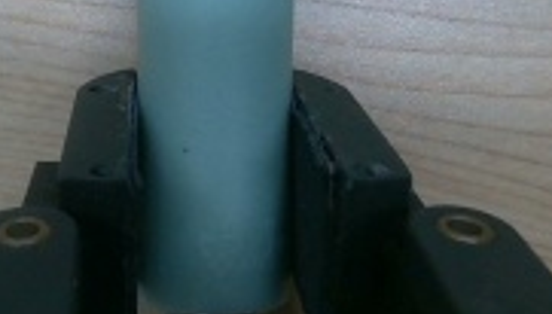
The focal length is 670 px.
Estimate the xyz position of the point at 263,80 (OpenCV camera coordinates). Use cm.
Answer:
(-0.2, -1.0, 8.4)

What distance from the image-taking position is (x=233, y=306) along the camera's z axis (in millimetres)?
87

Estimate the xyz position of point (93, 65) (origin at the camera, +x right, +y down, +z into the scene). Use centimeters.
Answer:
(-3.1, -1.5, 10.7)

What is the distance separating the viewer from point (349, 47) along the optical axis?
114mm

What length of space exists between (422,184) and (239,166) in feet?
0.149

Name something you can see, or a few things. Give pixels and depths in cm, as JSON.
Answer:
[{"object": "whisk", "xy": [215, 16], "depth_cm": 8.0}]

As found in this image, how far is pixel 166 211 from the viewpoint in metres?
0.085

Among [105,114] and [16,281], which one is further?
[105,114]

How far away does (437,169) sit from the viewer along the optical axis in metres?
0.119

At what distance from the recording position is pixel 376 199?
0.076 m

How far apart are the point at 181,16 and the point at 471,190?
0.211ft

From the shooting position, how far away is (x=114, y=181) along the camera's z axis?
0.231ft

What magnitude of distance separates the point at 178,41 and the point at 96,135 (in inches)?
0.61

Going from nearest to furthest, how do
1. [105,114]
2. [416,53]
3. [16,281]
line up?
[16,281] → [105,114] → [416,53]

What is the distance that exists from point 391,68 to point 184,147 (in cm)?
4.7

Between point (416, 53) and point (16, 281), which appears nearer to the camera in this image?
point (16, 281)

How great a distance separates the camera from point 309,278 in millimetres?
85

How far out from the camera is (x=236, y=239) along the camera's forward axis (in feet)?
0.282
